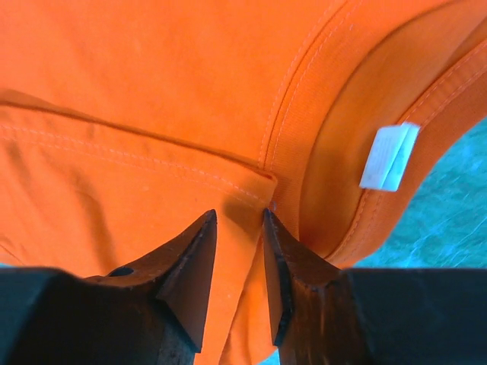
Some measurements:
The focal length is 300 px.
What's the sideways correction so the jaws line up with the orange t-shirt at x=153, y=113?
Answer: 4.0 centimeters to the left
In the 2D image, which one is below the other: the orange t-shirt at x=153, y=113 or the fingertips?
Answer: the fingertips
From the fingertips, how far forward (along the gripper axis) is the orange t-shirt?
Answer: 3.3 centimeters
